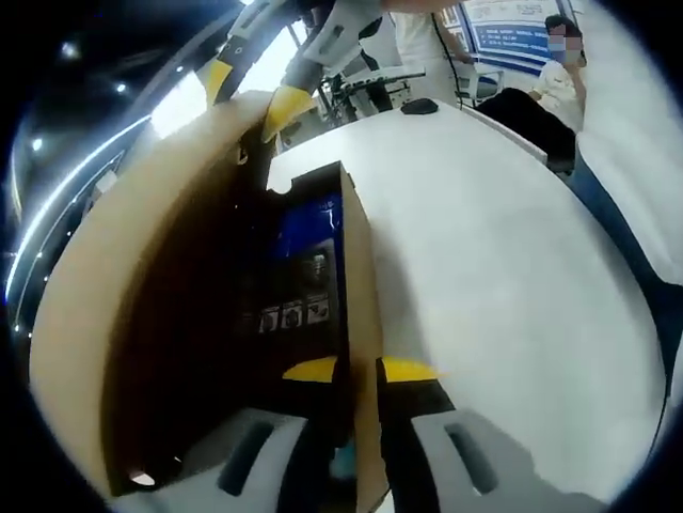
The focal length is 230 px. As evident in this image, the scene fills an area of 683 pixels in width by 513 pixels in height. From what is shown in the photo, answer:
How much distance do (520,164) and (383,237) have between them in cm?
26.2

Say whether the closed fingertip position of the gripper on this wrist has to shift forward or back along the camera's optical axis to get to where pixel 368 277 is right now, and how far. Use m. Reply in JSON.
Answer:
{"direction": "forward", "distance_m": 0.079}

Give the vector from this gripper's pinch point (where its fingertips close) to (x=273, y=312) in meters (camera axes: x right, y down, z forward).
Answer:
(-0.061, -0.010, 0.047)

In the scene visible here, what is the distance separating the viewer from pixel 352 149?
0.47m

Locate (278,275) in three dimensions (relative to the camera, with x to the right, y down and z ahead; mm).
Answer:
(-67, 11, 197)

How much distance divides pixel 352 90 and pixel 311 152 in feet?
0.94

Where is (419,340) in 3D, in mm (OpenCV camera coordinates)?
(59, 69, 187)

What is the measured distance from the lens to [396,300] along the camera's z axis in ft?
0.72

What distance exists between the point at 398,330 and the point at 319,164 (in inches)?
16.51

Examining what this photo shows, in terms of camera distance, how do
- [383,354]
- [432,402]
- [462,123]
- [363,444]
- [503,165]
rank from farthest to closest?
[462,123]
[503,165]
[383,354]
[363,444]
[432,402]

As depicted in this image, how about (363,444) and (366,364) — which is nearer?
(363,444)

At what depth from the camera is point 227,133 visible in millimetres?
87

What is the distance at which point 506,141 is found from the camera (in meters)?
0.31

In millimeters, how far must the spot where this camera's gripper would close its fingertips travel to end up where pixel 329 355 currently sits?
17

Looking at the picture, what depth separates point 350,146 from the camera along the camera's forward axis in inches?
18.98

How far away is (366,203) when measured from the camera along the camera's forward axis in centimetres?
32.7

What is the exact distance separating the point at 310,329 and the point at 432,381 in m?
0.09

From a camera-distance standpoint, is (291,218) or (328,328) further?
(291,218)

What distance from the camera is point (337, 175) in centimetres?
23.8

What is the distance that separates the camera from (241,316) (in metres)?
0.18

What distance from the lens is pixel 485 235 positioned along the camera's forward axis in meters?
0.22

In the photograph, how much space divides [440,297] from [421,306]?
20mm

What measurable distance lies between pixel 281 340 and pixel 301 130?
8.000ft

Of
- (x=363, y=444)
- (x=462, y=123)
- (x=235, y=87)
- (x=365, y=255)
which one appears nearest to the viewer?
(x=363, y=444)

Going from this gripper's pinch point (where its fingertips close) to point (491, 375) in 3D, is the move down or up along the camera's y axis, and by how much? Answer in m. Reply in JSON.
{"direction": "down", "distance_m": 0.041}

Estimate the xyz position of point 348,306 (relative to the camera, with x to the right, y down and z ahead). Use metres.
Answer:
(-0.002, 0.024, 0.125)

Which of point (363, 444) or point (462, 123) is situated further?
point (462, 123)
